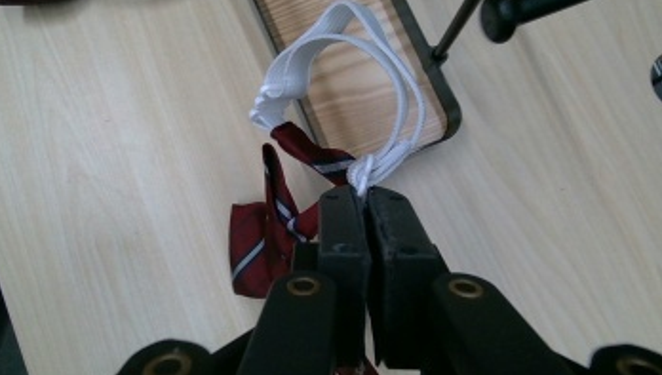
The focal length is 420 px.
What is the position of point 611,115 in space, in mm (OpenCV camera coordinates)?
(214, -55, 320)

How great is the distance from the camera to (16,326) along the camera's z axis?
26.4 cm

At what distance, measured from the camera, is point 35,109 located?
28.3 centimetres

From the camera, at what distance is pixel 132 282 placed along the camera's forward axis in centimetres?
27.4

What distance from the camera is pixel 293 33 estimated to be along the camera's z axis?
0.972 ft

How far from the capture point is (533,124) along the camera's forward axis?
1.029 ft

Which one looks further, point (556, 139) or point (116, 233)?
point (556, 139)

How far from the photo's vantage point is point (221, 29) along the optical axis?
30.1 centimetres

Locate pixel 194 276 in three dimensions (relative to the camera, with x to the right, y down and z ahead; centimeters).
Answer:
(-9.3, 6.1, 27.8)

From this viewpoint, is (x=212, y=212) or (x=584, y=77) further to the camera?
(x=584, y=77)

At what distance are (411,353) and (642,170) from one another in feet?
1.072

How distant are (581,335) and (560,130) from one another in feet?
0.491

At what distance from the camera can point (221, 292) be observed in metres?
0.279

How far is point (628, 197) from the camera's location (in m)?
0.313

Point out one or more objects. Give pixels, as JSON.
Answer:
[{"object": "dark red striped bow tie", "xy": [263, 236]}]

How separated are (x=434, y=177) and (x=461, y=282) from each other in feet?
0.781

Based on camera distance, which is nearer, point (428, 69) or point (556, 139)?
point (428, 69)

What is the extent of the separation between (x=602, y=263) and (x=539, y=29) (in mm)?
183
